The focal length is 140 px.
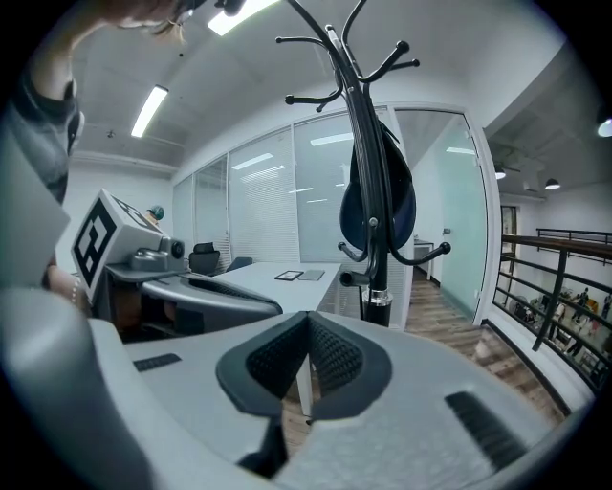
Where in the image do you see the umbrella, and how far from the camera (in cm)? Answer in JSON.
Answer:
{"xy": [402, 196], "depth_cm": 23.2}

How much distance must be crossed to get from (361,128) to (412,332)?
1778 mm

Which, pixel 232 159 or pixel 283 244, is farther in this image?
pixel 232 159

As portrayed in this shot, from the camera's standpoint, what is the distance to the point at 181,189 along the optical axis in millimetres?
2548

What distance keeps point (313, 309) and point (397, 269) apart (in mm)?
1043

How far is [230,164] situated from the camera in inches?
74.95

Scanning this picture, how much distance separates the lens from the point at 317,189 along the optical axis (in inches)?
56.23

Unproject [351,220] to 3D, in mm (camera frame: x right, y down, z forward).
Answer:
(85, -38, 271)

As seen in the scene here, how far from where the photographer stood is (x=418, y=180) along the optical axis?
2.264 metres

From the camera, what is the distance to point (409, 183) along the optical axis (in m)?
0.227

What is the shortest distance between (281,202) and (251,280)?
944 mm

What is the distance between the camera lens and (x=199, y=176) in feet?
7.375

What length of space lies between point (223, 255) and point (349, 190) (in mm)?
2321

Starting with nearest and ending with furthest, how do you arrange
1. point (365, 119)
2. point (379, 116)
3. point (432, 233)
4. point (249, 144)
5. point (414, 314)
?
point (365, 119) < point (379, 116) < point (414, 314) < point (249, 144) < point (432, 233)

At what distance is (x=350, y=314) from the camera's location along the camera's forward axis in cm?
142.5

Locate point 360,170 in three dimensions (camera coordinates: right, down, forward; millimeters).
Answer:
(91, -117, 222)

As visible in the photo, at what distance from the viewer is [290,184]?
5.050 feet

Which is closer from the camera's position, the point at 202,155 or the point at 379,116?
the point at 379,116
